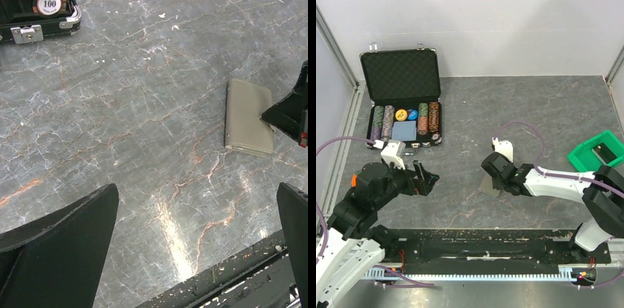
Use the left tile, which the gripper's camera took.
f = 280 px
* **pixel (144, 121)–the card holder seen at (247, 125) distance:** 15.1 cm
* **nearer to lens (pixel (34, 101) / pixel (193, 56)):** Pixel (34, 101)
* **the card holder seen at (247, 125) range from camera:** 39.1 cm
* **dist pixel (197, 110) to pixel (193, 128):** 2.8 cm
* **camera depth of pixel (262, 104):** 41.0 cm
